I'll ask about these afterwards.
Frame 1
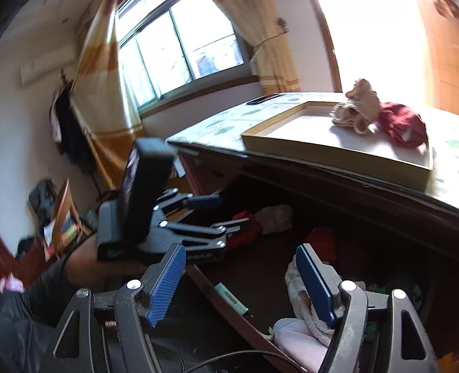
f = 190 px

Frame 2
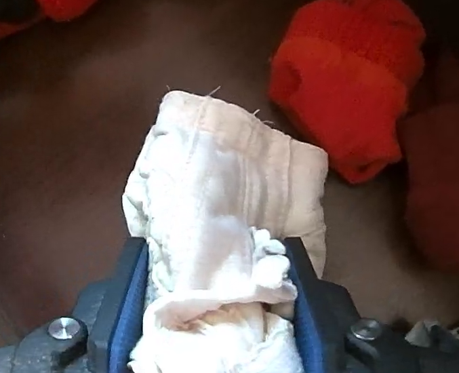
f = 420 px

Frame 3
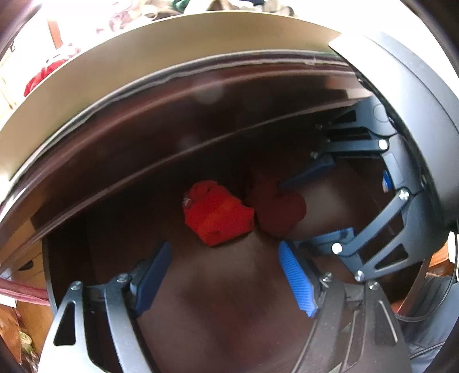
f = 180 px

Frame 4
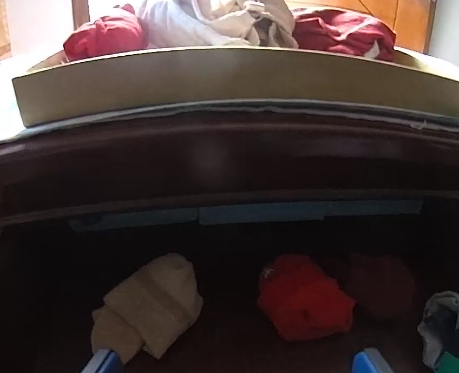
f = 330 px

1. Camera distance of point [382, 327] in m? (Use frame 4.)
0.222m
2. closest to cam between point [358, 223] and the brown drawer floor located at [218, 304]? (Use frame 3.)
the brown drawer floor located at [218, 304]
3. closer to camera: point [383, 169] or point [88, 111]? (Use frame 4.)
point [88, 111]
